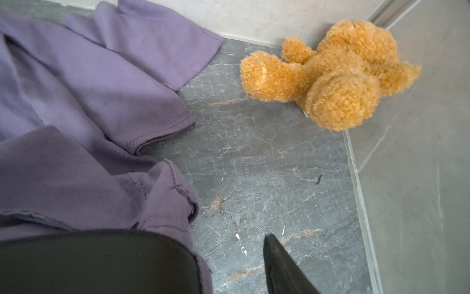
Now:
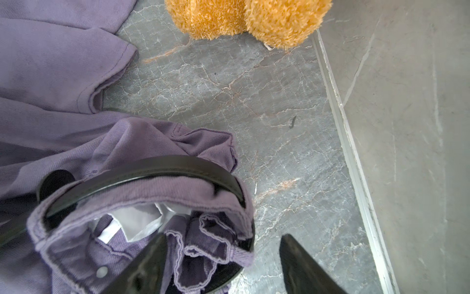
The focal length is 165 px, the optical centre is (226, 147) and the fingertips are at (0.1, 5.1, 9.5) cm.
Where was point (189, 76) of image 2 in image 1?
[242, 124]
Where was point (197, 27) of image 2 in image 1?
[261, 94]
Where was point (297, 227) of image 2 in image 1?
[314, 274]
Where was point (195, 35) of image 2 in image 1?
[256, 97]
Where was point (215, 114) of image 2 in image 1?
[258, 158]
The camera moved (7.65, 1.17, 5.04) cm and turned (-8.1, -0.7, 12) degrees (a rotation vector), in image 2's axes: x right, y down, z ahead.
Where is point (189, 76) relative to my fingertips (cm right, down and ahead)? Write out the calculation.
In image 1: (242, 124)
Lens distortion: small
Corrected for the turn = (242, 124) rotated by (8.1, 0.7, -12) degrees = (237, 97)
Disparity in x = 237 - 189 = 48 px
Pixels from centre = 237 - 226 = 11 px
Depth = (focal length × move right - pixels from centre × move ahead) / disparity = (165 × 7.65 - 11 × 5.04) / 48 = (1262.25 - 55.44) / 48 = 1206.81 / 48 = 25.1 cm
Right of the camera ≈ -5.6 cm
Down from the camera ≈ -10.0 cm
From the fingertips = (right, down, depth) - fingertips = (-5.6, -10.0, 25.1) - (0.1, 5.1, 9.5) = (-5.7, -15.1, 15.6) cm
If I closed now, would that point be between the fingertips? no
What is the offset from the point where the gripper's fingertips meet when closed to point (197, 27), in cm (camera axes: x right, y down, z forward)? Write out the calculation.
In image 1: (261, 94)
Lens distortion: small
Corrected for the turn = (261, 94) rotated by (8.1, 0.7, -12) degrees = (250, 60)
Disparity in x = 250 - 197 = 53 px
Pixels from centre = 250 - 226 = 24 px
Depth = (focal length × move right - pixels from centre × move ahead) / disparity = (165 × 7.65 - 24 × 5.04) / 53 = (1262.25 - 120.96) / 53 = 1141.29 / 53 = 21.5 cm
Right of the camera ≈ -3.7 cm
Down from the camera ≈ -14.6 cm
From the fingertips = (right, down, depth) - fingertips = (-3.7, -14.6, 21.5) - (0.1, 5.1, 9.5) = (-3.8, -19.7, 12.0) cm
If I closed now, would that point be between the fingertips? no
